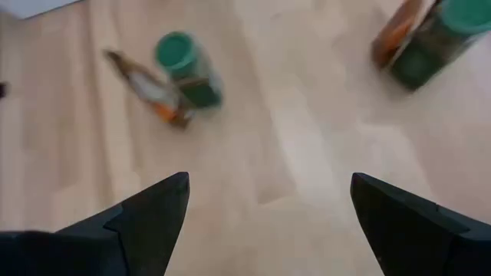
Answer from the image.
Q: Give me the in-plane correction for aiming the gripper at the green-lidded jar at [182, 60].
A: It needs 3 in to the left and 2 in up.
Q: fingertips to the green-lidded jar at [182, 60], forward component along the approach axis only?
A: 6 in more.
